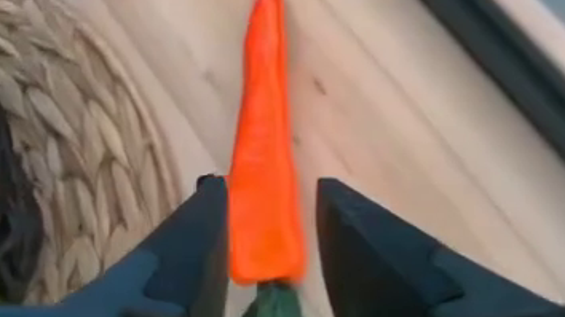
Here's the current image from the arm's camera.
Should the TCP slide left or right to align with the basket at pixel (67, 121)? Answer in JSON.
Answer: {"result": "left"}
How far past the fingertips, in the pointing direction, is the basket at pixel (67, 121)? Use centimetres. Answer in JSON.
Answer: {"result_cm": 17.0}
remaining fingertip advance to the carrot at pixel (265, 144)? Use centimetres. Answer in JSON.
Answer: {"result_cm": 13.7}
